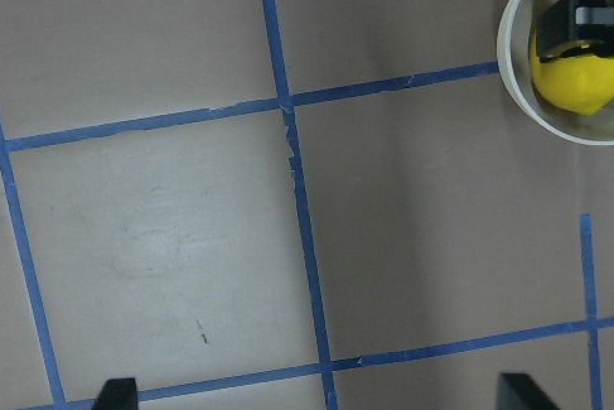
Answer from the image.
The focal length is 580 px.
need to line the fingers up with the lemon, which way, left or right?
right
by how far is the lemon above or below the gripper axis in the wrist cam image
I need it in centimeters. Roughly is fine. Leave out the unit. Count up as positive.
9
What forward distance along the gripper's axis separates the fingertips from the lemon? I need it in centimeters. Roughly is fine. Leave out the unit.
29
